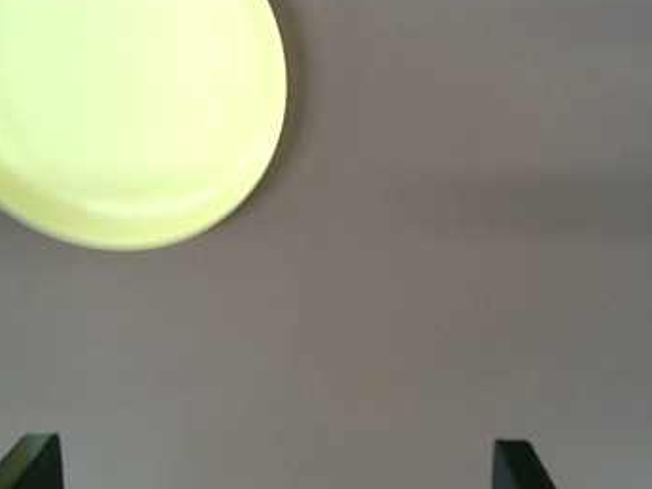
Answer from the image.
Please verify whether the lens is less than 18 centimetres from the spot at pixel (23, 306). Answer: No
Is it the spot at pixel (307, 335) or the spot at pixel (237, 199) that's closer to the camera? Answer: The spot at pixel (237, 199)
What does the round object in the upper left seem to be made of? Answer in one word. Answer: Plastic
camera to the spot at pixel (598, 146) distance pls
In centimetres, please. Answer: 36.6 centimetres
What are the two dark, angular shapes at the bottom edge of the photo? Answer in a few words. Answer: The gripper's fingertips
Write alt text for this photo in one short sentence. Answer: A yellow-green plate sits partly in view on a plain grey surface, with two dark gripper tips at the bottom edge.
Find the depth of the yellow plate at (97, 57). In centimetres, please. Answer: 36.0 centimetres
